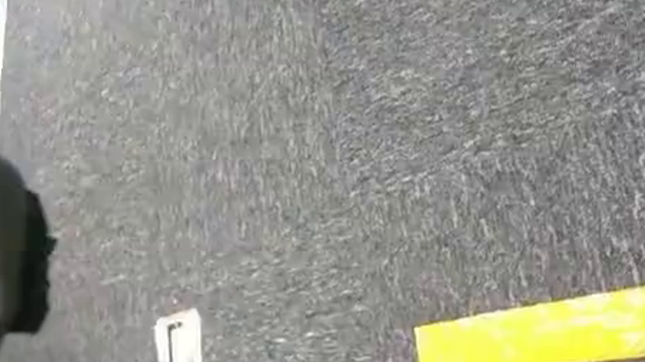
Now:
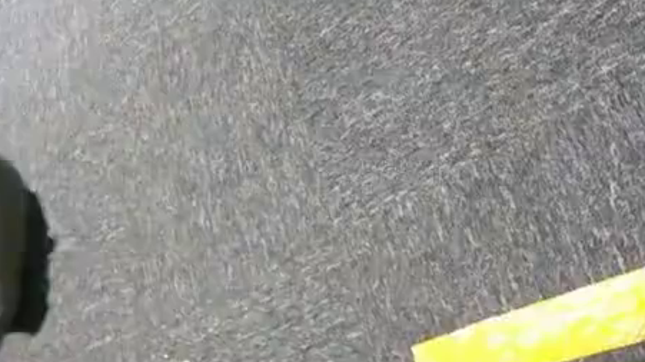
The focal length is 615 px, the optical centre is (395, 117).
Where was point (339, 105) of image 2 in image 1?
[367, 77]
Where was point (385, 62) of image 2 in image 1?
[418, 39]
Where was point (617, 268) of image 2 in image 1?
[631, 280]
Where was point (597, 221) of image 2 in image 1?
[617, 230]
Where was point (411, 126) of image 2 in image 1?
[437, 109]
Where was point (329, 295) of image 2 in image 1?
[338, 266]
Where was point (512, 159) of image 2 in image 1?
[537, 156]
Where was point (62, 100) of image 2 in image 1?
[93, 38]
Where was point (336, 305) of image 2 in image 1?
[344, 276]
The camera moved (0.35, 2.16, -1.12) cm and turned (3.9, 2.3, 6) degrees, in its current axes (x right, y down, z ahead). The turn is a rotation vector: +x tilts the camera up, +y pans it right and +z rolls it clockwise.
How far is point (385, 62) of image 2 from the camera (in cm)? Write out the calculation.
Match in image 1: (418, 39)
Lens distortion: small
Without the rotation = (418, 39) rotated by (-3.9, -2.3, -6) degrees = (387, 81)
Disparity in y = 81 − 62 = 19 px
Pixels from centre = 81 − 117 = -36 px
Depth = (focal length × move down − pixels from centre × move ahead) ÷ disparity = (615 × 2.16 − (-36) × (-1.12)) ÷ 19 = (1328.4 − 40.32) ÷ 19 = 1288.08 ÷ 19 = 67.8 cm
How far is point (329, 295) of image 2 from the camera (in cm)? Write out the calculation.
Match in image 1: (338, 266)
Lens distortion: small
Without the rotation = (338, 266) rotated by (-3.9, -2.3, -6) degrees = (330, 318)
Disparity in y = 318 − 295 = 23 px
Pixels from centre = 318 − 117 = 201 px
Depth = (focal length × move down − pixels from centre × move ahead) ÷ disparity = (615 × 2.16 − 201 × (-1.12)) ÷ 23 = (1328.4 − (-225.12)) ÷ 23 = 1553.52 ÷ 23 = 67.5 cm
